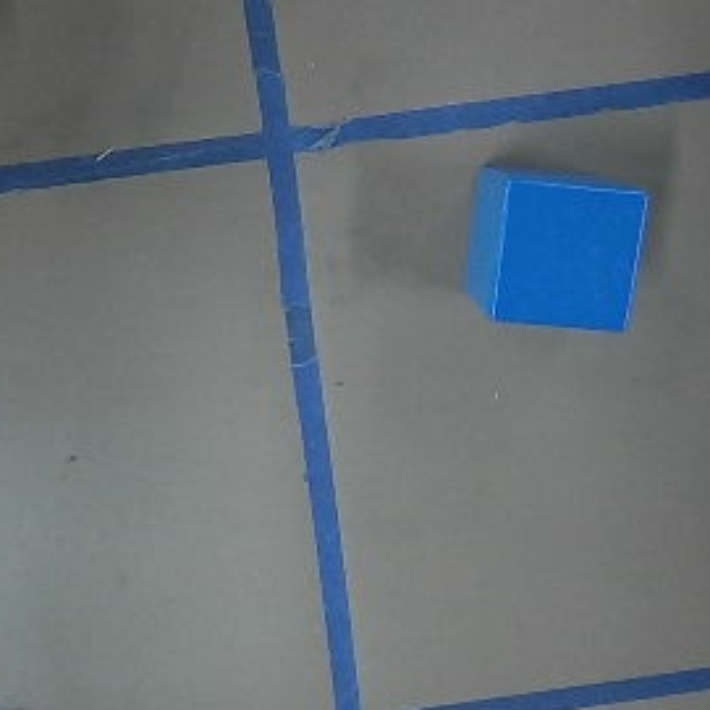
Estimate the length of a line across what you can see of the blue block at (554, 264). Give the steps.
Actual size: about 5.0 cm
Edge pixels: (548, 323), (565, 178)
Size in pixels = sqrt((565 - 548)^2 + (323 - 178)^2) = 146 px
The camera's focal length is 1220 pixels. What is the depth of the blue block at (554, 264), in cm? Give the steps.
Distance = focal length * actual size / size in pixels = 1220 * 5.0 / 146 = 41.8 cm
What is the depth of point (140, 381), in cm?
46.3
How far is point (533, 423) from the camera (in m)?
0.474
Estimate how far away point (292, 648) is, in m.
0.487
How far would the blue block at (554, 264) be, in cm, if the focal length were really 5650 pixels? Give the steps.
Distance = focal length * actual size / size in pixels = 5650 * 5.0 / 146 = 193.5 cm
